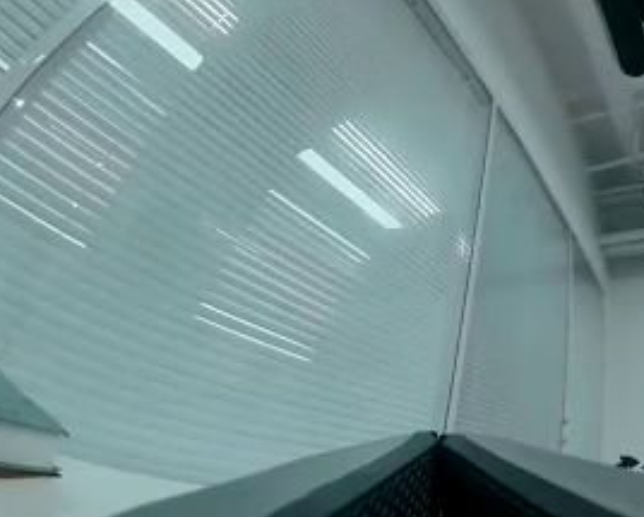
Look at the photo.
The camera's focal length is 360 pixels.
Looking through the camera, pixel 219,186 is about 63.7 cm away.
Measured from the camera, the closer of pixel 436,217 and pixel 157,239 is pixel 157,239.
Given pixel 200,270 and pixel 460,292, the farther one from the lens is pixel 460,292.
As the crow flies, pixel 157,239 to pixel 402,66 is 85.5 cm.
